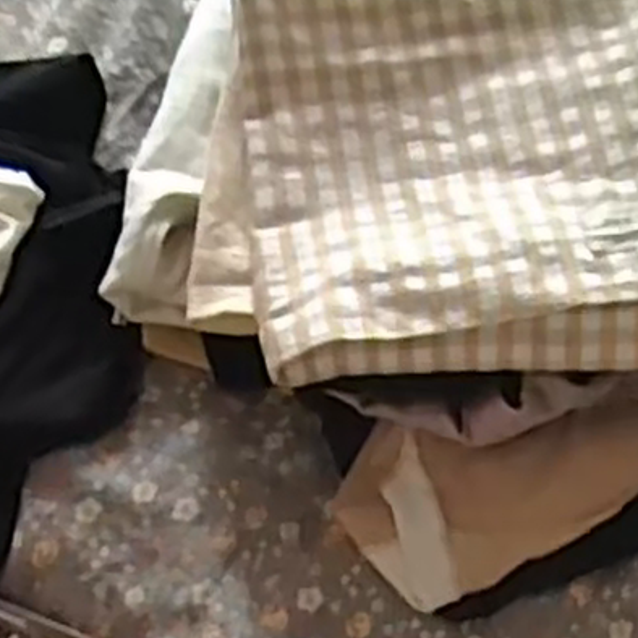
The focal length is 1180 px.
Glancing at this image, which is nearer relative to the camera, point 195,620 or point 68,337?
point 195,620

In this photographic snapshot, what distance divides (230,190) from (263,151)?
2.5cm

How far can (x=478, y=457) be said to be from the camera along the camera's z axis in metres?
0.56

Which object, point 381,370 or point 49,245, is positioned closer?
point 381,370

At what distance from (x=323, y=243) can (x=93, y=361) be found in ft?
0.46

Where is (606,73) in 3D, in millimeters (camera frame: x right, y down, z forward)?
(146, -124, 596)

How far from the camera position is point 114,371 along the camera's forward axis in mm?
616

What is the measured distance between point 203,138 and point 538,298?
8.20 inches

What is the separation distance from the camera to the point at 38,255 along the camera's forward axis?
629 mm

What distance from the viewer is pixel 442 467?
0.56 metres

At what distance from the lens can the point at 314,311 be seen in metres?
0.54

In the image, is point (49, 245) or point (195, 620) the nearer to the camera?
point (195, 620)

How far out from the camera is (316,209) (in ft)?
1.92

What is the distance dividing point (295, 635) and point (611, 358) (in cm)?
19.3

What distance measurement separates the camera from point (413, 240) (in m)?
0.56

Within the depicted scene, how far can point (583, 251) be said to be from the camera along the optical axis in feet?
1.76

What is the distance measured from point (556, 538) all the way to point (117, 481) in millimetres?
211

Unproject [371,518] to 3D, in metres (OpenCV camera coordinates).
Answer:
(0.025, 0.096, 0.562)

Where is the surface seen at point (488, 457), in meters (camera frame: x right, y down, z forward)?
(0.081, 0.066, 0.558)

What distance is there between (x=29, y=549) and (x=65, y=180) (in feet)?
0.65

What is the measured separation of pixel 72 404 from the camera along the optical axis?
1.959 ft
